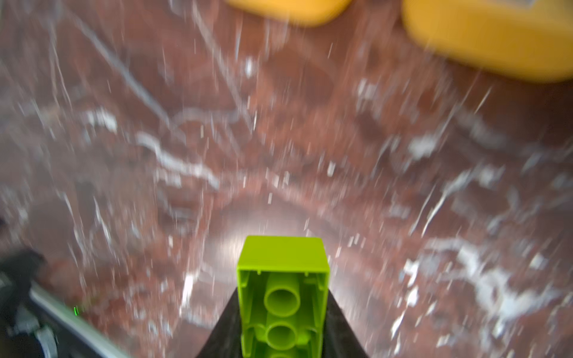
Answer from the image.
From the lens, the surface at (53, 154) is about 261 millimetres away.
The camera's distance to the surface at (499, 242) comes out to 164 millimetres.
The distance from the camera to the surface at (161, 24) is 222 millimetres.
Straight-line distance, the surface at (53, 154) to the surface at (255, 51): 288 millimetres.
